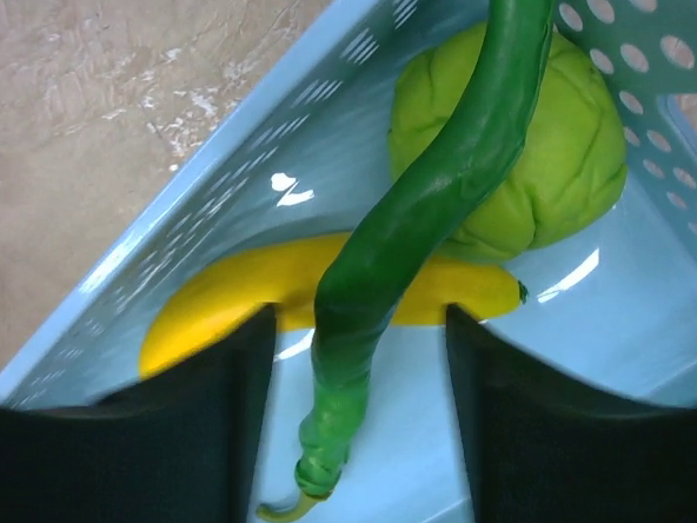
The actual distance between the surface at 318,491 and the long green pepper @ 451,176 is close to 173 millimetres.
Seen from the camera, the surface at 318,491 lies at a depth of 212 millimetres.
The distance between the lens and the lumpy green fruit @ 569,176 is 110 millimetres.
